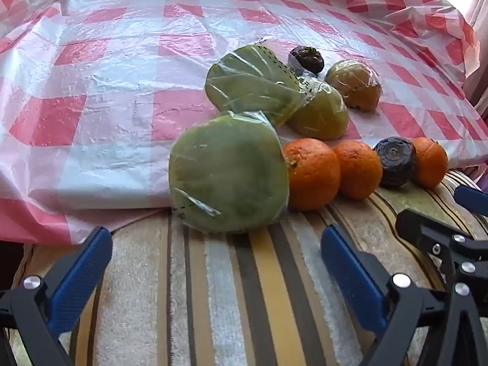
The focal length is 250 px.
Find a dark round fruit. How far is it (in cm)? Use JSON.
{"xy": [397, 155], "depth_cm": 15.4}
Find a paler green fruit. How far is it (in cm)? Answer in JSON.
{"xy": [229, 180], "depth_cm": 11.7}
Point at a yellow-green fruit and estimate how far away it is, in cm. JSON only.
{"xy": [322, 119], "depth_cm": 17.4}
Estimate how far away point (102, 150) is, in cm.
15.4
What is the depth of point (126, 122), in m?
0.171
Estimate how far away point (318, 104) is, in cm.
17.3
